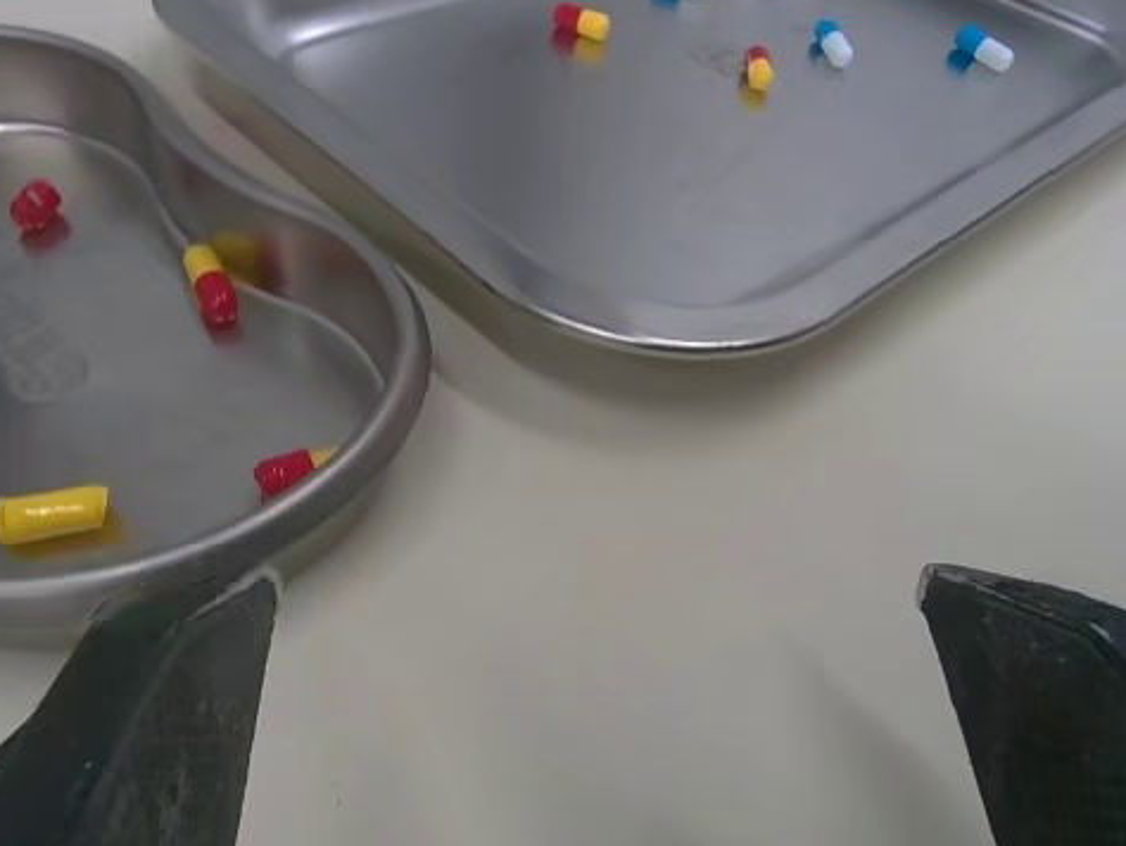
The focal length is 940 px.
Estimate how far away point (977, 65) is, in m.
0.307
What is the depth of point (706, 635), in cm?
15.9
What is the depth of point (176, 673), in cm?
7.3
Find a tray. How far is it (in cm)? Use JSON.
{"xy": [70, 357], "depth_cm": 18.0}
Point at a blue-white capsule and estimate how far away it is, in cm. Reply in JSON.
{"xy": [972, 41], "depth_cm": 30.8}
